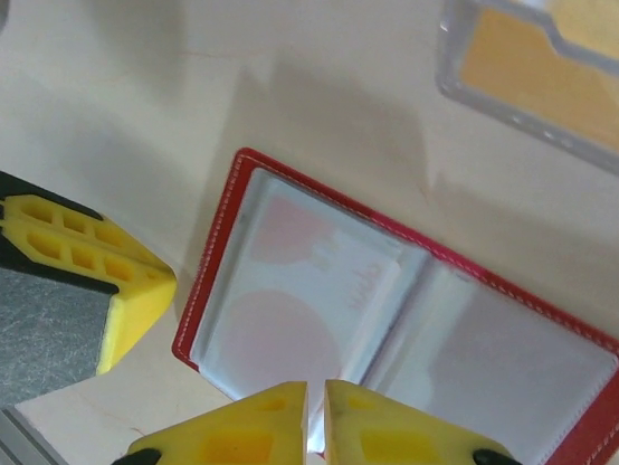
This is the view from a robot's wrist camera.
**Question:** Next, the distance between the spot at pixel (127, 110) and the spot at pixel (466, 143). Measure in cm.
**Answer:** Somewhere around 14.6 cm.

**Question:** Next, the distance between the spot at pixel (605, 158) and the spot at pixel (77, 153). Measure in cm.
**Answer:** Somewhere around 21.9 cm.

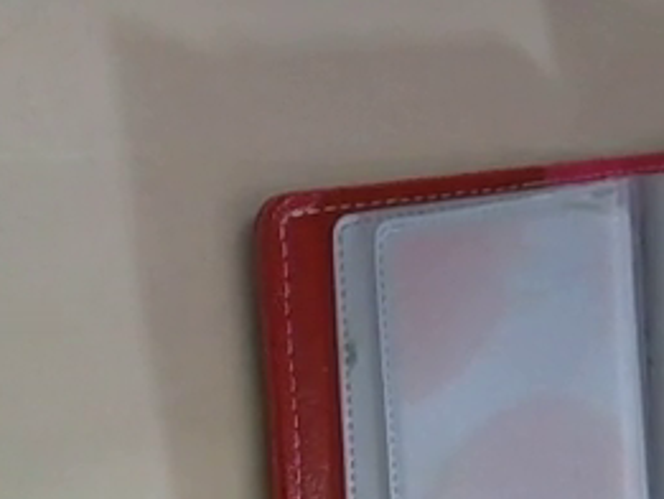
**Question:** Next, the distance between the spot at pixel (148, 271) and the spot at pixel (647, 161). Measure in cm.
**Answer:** Somewhere around 10.3 cm.

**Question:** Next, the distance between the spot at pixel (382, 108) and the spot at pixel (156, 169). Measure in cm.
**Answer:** Somewhere around 4.1 cm.

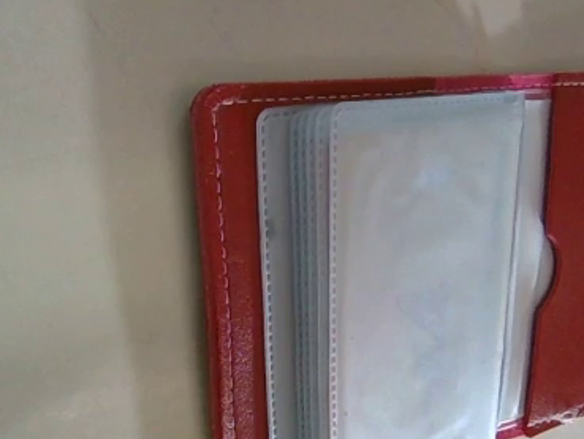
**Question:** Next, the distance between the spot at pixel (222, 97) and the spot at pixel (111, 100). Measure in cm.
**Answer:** Somewhere around 1.8 cm.

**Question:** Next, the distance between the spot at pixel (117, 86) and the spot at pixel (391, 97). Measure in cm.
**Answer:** Somewhere around 5.7 cm.

